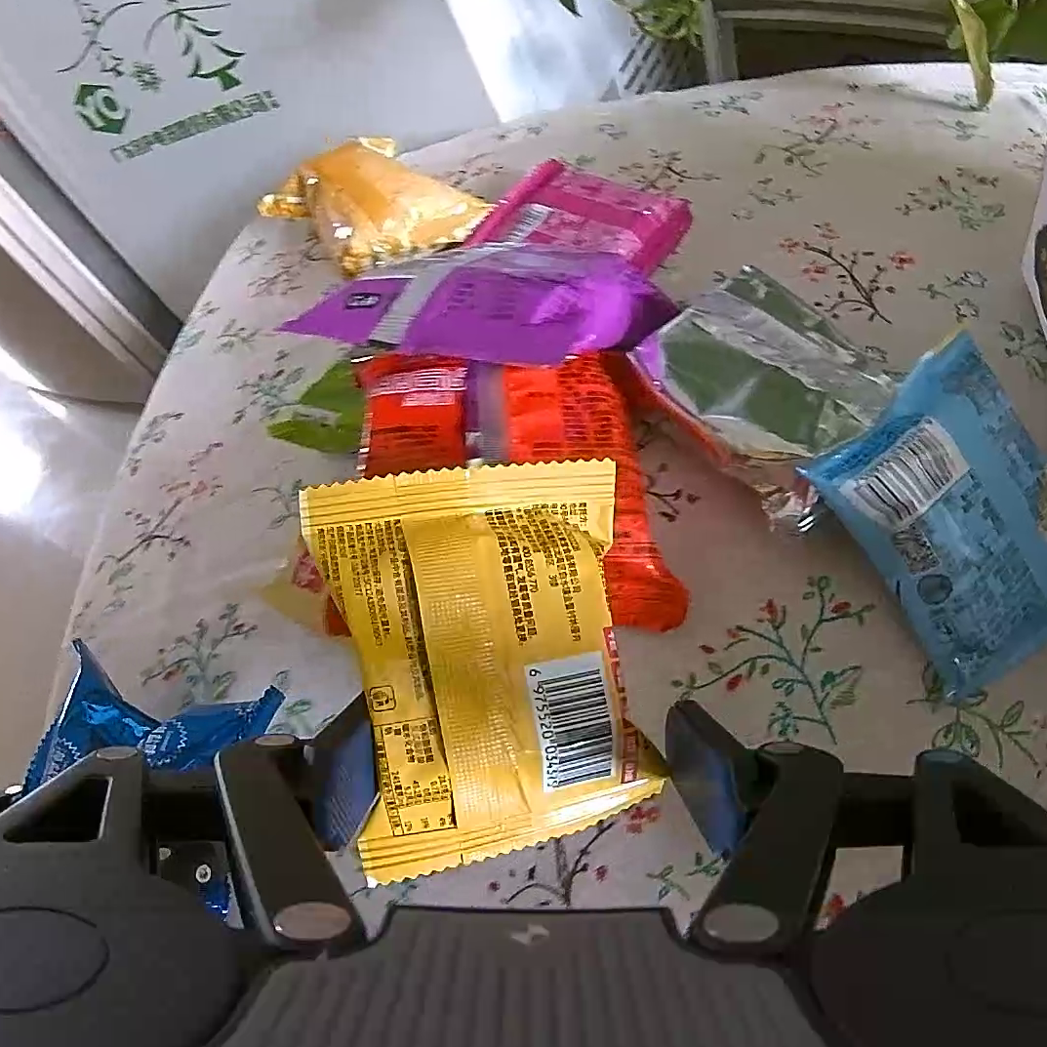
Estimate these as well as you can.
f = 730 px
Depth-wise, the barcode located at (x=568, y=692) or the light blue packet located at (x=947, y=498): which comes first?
I'd say the barcode.
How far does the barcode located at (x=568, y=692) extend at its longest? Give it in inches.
Approximately 0.9 in.
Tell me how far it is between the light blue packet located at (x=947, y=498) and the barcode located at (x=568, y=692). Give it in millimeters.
I get 103 mm.
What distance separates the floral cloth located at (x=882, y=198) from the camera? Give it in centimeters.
Looks like 25.4 cm.
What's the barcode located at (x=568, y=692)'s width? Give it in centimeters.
1.5 cm
